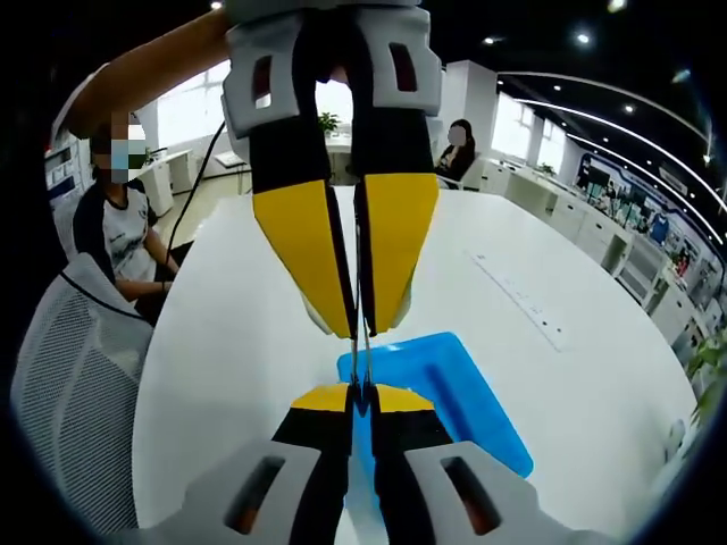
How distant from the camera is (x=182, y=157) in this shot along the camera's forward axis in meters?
2.604

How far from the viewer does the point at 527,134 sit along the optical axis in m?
3.635

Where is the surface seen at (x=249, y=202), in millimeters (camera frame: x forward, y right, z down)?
(620, -341, -220)

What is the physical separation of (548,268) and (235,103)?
2.097 feet

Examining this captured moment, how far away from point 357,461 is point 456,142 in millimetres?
2341

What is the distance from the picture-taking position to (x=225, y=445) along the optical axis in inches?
6.05

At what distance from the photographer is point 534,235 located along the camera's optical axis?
63.2 cm

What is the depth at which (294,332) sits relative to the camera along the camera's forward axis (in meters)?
0.278

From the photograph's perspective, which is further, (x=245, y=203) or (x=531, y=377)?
(x=245, y=203)

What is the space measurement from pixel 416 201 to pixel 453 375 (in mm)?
213

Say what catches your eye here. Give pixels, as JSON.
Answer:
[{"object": "tweezers", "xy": [356, 299]}]

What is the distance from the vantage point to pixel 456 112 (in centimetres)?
314.8

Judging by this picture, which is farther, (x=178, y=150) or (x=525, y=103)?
(x=525, y=103)

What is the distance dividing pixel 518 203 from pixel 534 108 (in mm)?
3370

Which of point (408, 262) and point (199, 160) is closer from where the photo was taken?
point (408, 262)

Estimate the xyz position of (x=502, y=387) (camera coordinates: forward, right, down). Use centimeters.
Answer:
(23.1, 16.2, 13.0)

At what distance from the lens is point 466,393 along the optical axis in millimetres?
200

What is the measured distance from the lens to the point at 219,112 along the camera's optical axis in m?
2.772
